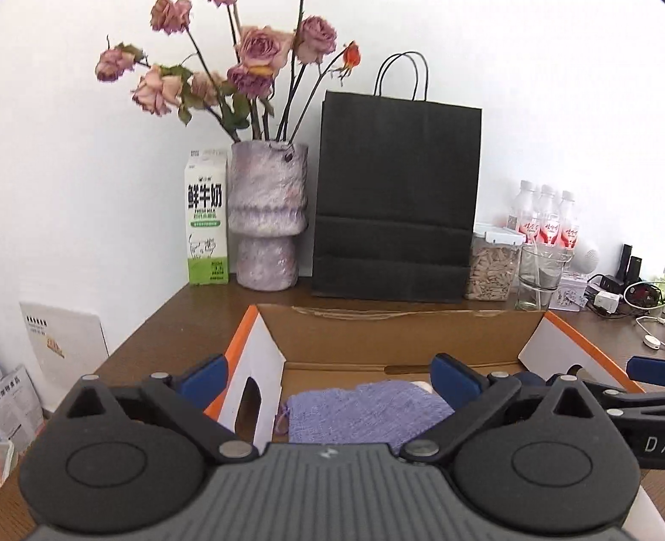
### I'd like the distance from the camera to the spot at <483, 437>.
5.8 cm

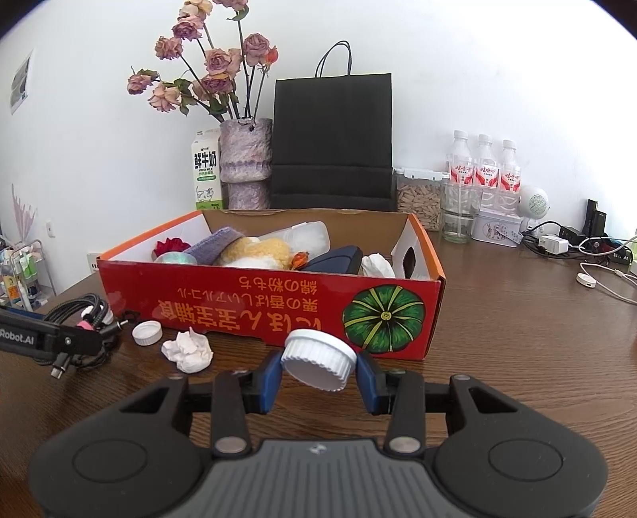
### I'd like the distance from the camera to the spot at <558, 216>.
56.9 cm

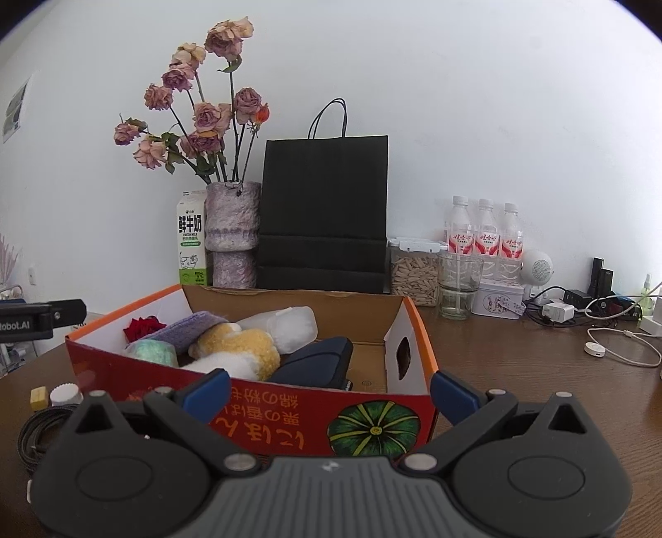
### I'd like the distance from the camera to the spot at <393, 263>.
58.0 cm

